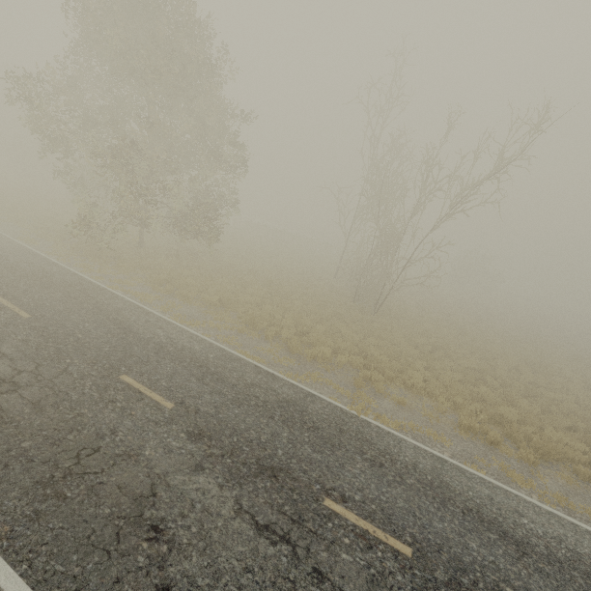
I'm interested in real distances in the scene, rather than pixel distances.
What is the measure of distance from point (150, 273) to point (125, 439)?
10.8 m

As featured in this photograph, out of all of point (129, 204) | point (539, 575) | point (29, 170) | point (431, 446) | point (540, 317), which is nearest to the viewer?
point (539, 575)

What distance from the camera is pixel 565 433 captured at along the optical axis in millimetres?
12577

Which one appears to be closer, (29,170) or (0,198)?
(0,198)

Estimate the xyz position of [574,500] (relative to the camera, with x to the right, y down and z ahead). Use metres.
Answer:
(7.94, 5.87, 8.70)

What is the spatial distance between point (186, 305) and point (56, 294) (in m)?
4.74

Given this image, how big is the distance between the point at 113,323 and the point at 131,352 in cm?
204

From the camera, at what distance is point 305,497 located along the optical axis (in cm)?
614

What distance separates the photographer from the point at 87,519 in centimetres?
482

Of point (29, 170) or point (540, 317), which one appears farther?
point (540, 317)

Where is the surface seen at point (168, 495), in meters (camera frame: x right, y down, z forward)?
(-2.27, 3.60, 5.47)

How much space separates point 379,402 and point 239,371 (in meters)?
5.00

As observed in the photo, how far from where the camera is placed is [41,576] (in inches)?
161

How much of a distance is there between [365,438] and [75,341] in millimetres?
8697

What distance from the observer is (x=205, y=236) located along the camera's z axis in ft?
64.6

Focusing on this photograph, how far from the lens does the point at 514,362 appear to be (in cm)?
1877

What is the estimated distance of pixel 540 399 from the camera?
15.1 m

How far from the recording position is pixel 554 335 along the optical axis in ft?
97.5

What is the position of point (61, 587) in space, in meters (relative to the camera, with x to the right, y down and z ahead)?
(-3.10, 3.88, 4.03)

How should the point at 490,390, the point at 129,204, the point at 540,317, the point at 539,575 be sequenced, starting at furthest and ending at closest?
1. the point at 540,317
2. the point at 129,204
3. the point at 490,390
4. the point at 539,575

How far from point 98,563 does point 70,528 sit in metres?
0.75

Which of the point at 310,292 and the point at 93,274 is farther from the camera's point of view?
the point at 310,292
